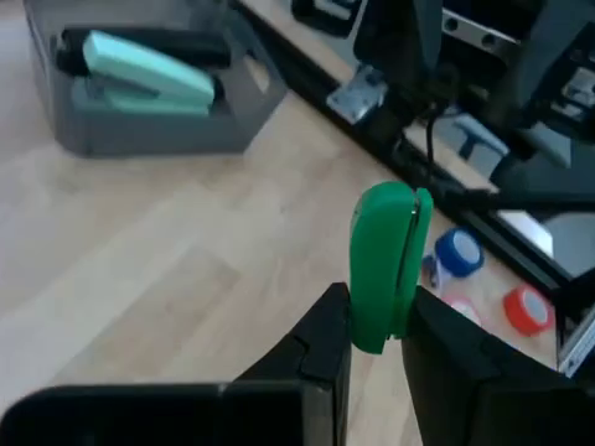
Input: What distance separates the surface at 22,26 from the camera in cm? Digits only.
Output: 40
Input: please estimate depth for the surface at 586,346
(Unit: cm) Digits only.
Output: 47
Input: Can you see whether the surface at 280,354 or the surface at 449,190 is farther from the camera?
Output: surface at 449,190
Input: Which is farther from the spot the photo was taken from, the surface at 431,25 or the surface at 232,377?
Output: surface at 232,377
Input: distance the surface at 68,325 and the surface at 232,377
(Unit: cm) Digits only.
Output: 11
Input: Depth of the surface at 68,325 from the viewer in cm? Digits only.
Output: 27
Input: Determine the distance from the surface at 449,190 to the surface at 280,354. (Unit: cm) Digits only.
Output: 51
